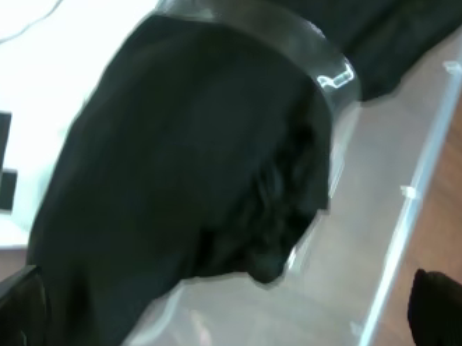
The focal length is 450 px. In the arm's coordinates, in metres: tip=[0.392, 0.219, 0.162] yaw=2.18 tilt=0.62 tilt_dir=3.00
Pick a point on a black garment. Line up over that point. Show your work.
Black garment: at (186, 196)
Where the gripper would land: (184, 249)
Error right in the picture: about 0.001 m
Error up in the picture: about 0.015 m
Picture right, in the arm's axes = (cos(yaw), sin(yaw)) = (cos(2.18), sin(2.18)) = (-0.572, 0.820)
Picture up, in the arm's axes = (-sin(yaw), cos(yaw)) = (-0.820, -0.572)
Move = error right * picture right + error up * picture up = 0.001 * (-0.572, 0.820) + 0.015 * (-0.820, -0.572) = (-0.013, -0.008) m
Target = tip + move = (0.392, 0.219) + (-0.013, -0.008) = (0.379, 0.211) m
Length of the move = sqrt((-0.013)^2 + (-0.008)^2) = 0.015 m
Lined up before moving (within 0.02 m)? 0.015 < 0.02, so yes
